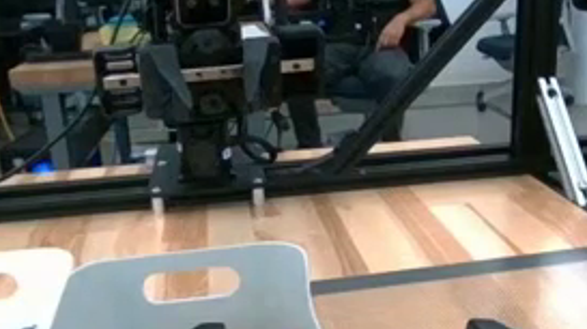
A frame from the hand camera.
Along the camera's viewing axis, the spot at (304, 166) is 79.0 centimeters out.
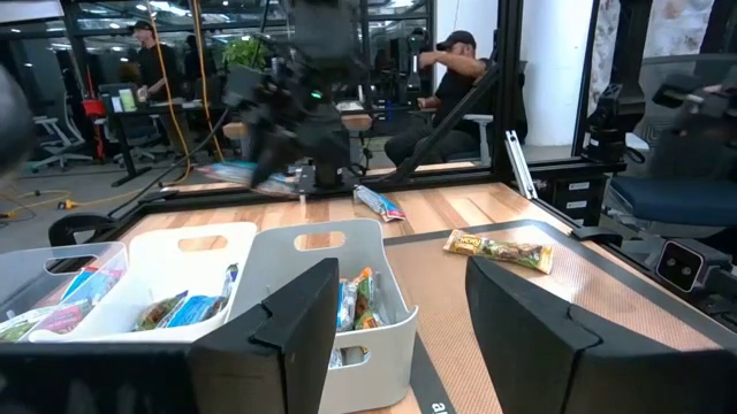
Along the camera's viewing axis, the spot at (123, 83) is 347.8 centimeters out.
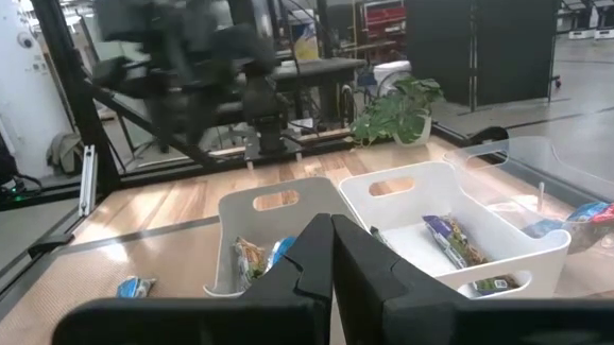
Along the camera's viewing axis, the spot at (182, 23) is 29.5 centimeters out.
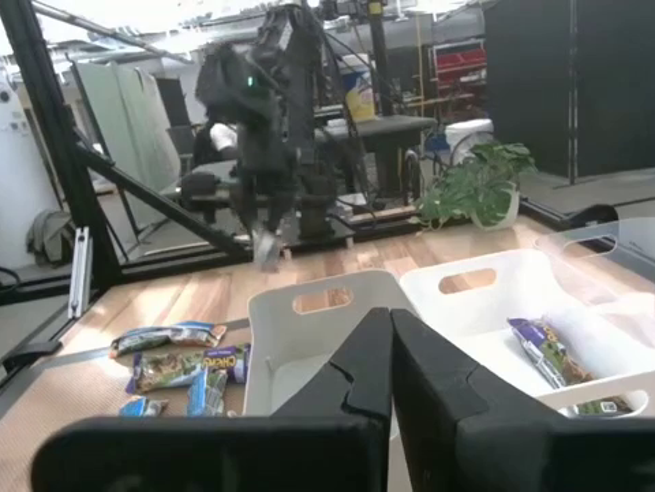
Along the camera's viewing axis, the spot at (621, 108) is 315.2 centimeters out.
